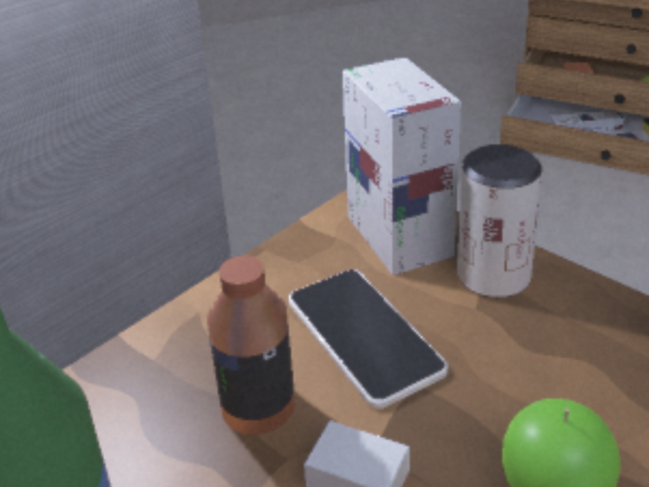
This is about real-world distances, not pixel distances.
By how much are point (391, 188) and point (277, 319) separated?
0.594 ft

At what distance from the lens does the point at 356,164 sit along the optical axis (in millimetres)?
750

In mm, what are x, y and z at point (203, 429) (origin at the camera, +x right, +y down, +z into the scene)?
(-87, 133, 614)

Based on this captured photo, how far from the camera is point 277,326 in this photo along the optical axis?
56.1 cm

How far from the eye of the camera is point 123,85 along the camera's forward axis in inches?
37.44

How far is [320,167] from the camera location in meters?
2.151

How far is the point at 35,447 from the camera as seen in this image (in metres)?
0.354

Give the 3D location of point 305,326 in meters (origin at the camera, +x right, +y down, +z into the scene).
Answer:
(-0.016, 0.068, 0.695)

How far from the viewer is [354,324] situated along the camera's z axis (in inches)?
26.82

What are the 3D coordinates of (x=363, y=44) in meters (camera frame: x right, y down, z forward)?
(0.138, -0.712, 2.803)

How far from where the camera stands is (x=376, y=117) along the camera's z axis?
26.49 inches

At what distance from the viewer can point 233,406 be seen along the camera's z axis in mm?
594

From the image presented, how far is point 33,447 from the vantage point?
35.3cm
